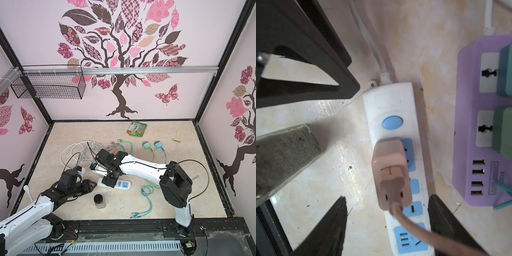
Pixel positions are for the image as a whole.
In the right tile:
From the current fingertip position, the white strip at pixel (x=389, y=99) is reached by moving 0.4 centimeters to the right, 4.3 centimeters up and 7.2 centimeters forward.
